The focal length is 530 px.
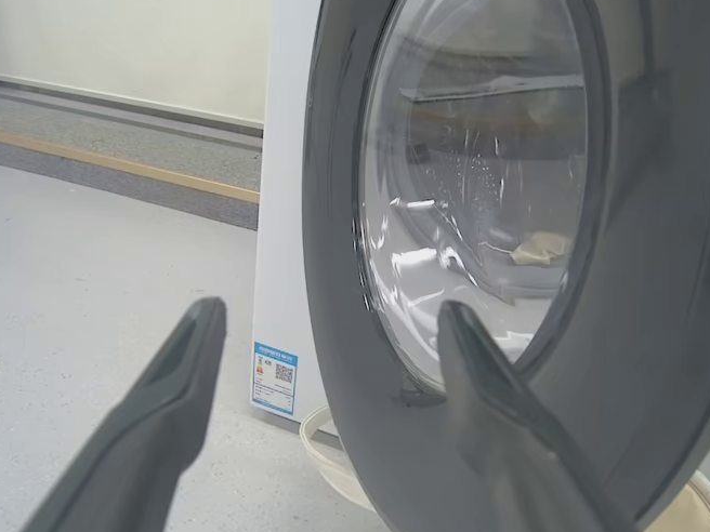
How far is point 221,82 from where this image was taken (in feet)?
5.807

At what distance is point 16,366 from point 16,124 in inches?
48.77

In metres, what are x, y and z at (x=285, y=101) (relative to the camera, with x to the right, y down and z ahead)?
(-0.074, -0.176, 0.562)

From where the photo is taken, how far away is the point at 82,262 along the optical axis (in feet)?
4.009

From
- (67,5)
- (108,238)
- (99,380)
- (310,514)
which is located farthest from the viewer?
(67,5)

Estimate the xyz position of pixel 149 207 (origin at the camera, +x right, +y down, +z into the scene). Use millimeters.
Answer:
(-605, -174, 1556)

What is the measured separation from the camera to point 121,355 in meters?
0.926

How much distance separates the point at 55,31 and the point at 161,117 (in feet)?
1.643

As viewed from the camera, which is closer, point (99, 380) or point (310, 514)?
point (310, 514)

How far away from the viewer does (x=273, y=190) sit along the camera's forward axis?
2.013 ft

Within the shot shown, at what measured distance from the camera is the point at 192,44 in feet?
5.696

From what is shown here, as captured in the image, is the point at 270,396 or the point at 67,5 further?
the point at 67,5

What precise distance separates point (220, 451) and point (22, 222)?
3.273 ft

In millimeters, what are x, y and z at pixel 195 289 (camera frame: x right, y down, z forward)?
(-350, 52, 1162)

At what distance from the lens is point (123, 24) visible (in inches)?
69.91

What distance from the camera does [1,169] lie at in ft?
5.589

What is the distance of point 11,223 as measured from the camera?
1.360 meters

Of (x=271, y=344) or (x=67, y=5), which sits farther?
(x=67, y=5)

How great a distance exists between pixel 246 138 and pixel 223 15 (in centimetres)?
39.1

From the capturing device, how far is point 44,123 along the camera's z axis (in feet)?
5.919

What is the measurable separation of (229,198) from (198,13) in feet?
2.237

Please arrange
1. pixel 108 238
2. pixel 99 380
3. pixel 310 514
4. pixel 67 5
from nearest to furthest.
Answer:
pixel 310 514 < pixel 99 380 < pixel 108 238 < pixel 67 5

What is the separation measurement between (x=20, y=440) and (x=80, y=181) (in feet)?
3.735
